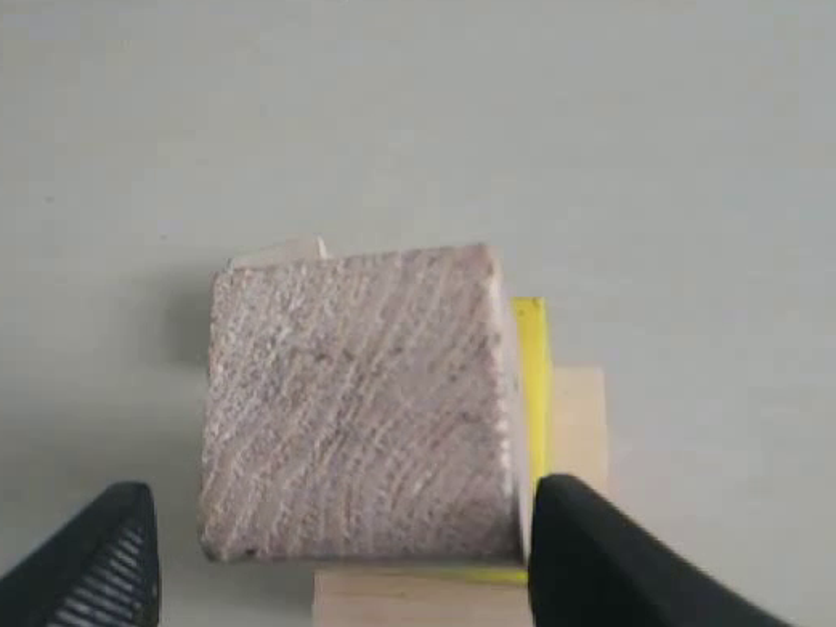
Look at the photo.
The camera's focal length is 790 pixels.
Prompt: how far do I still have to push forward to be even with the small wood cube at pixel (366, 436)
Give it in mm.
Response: 13

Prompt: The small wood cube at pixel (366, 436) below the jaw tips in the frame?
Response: no

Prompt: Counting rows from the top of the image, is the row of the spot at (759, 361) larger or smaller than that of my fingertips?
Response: smaller

